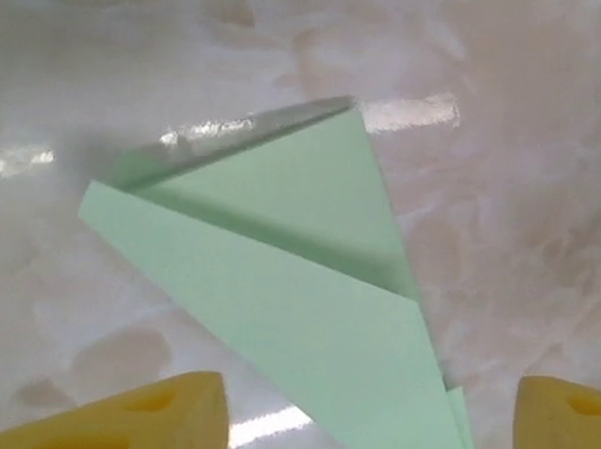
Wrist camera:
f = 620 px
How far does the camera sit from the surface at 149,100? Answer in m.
From the viewpoint of this photo, the surface at 149,100 is 0.169 m away.
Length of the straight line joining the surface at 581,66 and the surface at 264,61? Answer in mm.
The surface at 264,61 lies at a distance from the surface at 581,66 of about 114 mm.
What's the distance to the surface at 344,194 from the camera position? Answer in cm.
In camera coordinates, the surface at 344,194 has a depth of 19.0 cm.
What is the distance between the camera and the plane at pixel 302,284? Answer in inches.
The plane at pixel 302,284 has a depth from the camera of 7.4 in.
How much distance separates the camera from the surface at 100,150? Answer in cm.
The camera is separated from the surface at 100,150 by 16.8 cm.
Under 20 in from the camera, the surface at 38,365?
Yes
